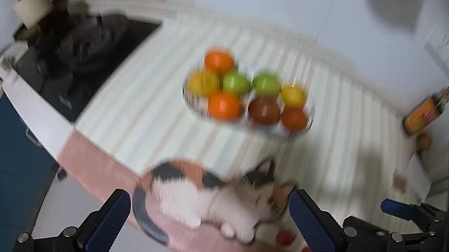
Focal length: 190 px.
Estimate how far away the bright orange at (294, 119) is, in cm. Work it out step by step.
True size ≈ 4.3 cm
Edge pixels: (294, 107), (294, 131)
Size in the image = 131 - 107 = 24 px
Distance = focal length · true size / size in the image = 190 · 4.3 / 24 = 34.0 cm
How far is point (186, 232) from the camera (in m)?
0.305
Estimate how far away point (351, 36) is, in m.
0.343
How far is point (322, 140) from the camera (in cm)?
37.2
